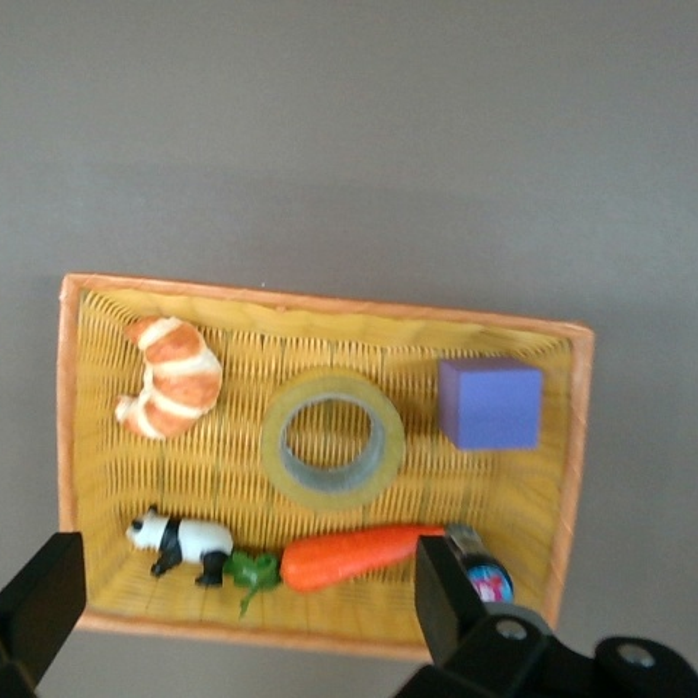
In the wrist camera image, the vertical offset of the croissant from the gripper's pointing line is 0.019 meters up.
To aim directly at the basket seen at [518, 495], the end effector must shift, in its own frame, down.
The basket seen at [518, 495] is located 0.379 meters from the end effector's fingertips.
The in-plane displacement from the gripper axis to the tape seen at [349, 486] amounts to 0.062 meters right and 0.069 meters down.
